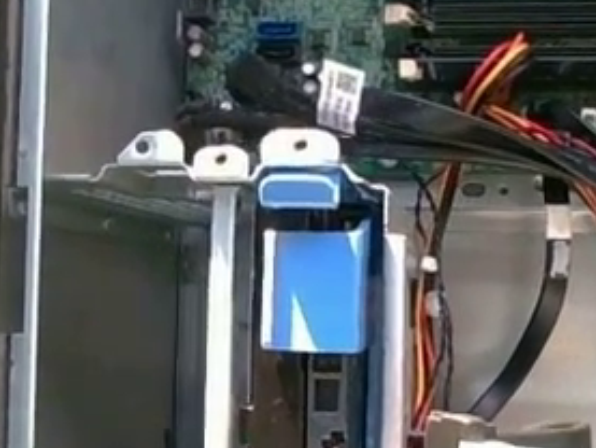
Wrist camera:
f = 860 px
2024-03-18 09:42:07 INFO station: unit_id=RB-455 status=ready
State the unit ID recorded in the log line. RB-455
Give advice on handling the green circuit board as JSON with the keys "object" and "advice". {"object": "green circuit board", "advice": "Ground yourself against static, hold it only by the edges and unplug its cables before lifting it out."}
The spot at pixel (x=315, y=306) closer than the spot at pixel (x=504, y=199)? Answer yes or no. Yes.
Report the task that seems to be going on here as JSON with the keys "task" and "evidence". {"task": "working on or taking apart a desktop computer", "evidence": "the inside of the case is exposed, showing a circuit board, cables and a metal bay"}
how far between the spot at pixel (x=315, y=306) and the spot at pixel (x=298, y=235) It comes to 1.6 cm.
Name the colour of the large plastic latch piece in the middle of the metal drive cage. It is blue.
